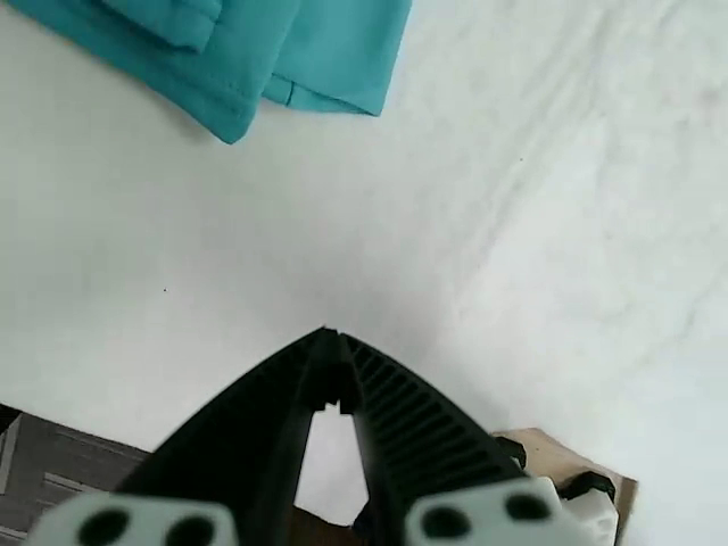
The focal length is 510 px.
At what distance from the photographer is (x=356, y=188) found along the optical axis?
0.208m

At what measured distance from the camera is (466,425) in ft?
0.319

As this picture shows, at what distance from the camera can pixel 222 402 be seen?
103mm

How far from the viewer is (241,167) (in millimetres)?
205

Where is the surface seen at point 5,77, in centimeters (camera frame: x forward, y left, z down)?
(19.2, 13.5, -7.3)

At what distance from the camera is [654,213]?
0.212 m

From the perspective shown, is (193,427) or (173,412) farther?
(173,412)

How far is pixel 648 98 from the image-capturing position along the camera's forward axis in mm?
193

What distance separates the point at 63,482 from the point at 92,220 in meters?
1.327

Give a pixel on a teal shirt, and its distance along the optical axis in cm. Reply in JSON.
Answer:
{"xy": [228, 44], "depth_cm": 16.4}

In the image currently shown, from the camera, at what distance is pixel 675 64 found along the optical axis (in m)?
0.188

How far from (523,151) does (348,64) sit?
0.249 ft

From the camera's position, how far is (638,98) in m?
0.193

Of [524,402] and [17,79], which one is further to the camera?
[524,402]

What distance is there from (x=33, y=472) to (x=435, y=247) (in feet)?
4.627

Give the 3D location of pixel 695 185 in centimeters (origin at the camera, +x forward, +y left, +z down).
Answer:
(20.7, -13.3, -3.5)

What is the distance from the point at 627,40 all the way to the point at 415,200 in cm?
9.4

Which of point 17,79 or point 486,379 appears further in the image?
point 486,379
